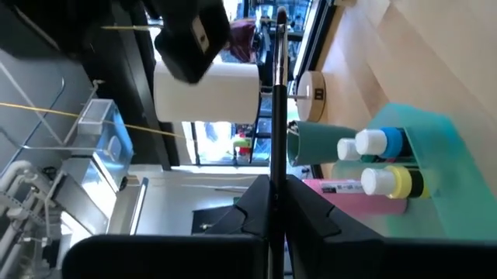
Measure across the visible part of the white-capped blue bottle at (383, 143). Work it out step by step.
Real size ≈ 3.2 cm
Edges: (383, 128), (384, 158)
Size in the image = √((384 − 383)² + (158 − 128)²) = 30 px
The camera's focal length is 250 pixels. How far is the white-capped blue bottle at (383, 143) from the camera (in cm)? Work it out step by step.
Distance = focal length × real size ÷ size in the image = 250 × 3.2 ÷ 30 = 26.7 cm
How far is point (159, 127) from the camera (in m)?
4.201
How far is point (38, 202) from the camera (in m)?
2.737
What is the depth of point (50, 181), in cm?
290.0
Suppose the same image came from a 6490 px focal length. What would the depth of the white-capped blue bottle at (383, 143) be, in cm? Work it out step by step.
Distance = focal length × real size ÷ size in the image = 6490 × 3.2 ÷ 30 = 692.3 cm
